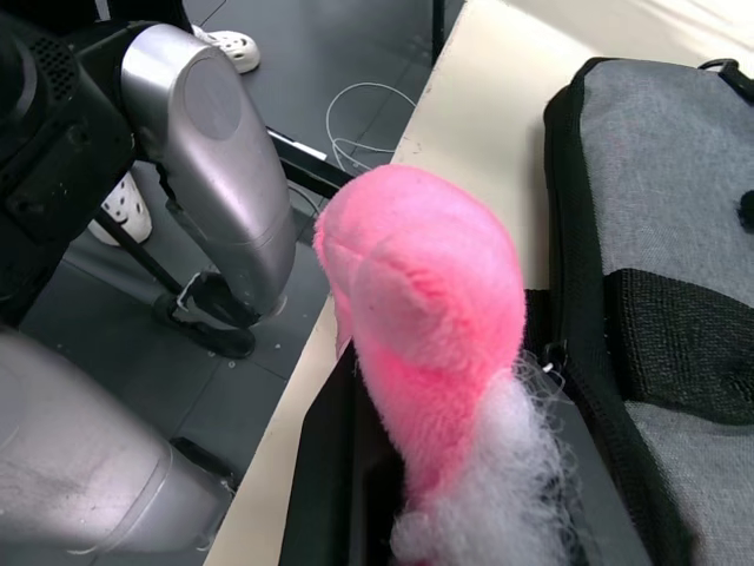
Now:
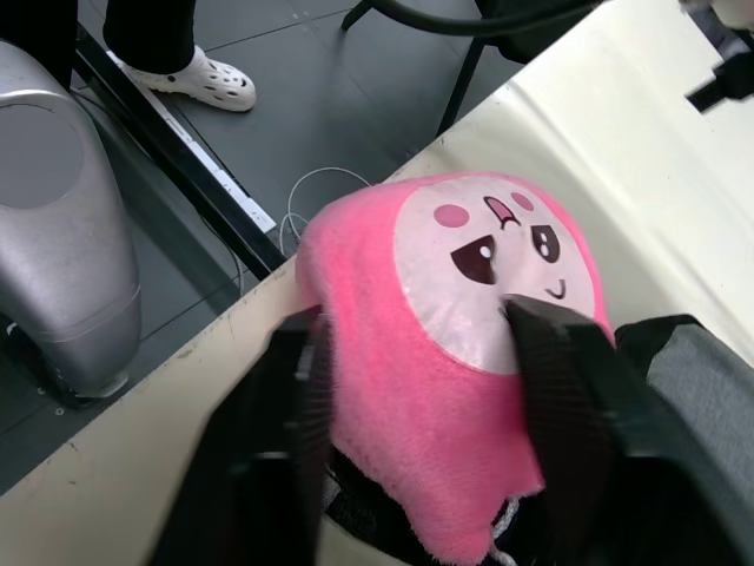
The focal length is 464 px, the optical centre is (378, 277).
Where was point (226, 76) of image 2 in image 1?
[227, 41]
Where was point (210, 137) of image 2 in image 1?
hidden
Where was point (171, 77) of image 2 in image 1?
hidden
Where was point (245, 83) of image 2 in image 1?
[245, 41]
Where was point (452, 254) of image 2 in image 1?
out of view
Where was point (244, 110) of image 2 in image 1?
[254, 67]
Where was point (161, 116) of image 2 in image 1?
hidden
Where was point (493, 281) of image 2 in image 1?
out of view
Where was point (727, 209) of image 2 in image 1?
out of view
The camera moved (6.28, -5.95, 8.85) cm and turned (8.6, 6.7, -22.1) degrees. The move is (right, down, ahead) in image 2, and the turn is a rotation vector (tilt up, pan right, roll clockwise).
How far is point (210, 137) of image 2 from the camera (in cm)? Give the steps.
Same point in image 1: hidden, so can't triangulate
Estimated depth ≈ 100.8 cm
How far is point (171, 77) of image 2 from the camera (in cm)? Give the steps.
Same point in image 1: hidden, so can't triangulate
Estimated depth ≈ 94.2 cm
